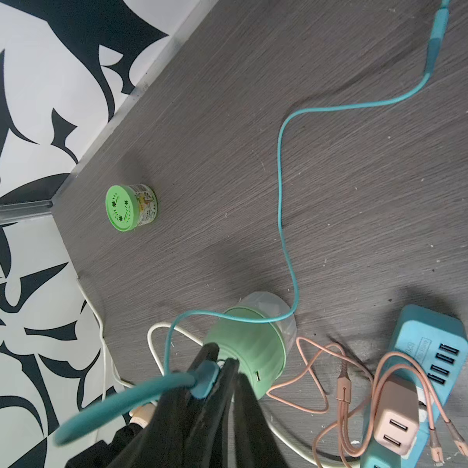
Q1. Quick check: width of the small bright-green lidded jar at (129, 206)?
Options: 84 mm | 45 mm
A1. 84 mm

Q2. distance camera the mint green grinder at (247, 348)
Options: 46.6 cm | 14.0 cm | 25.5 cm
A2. 25.5 cm

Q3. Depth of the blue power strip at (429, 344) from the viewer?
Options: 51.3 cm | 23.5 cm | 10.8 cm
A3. 23.5 cm

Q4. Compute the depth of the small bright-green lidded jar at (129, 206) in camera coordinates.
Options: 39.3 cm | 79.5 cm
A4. 39.3 cm

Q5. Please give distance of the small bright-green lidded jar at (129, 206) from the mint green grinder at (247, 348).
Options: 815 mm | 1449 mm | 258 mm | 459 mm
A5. 258 mm

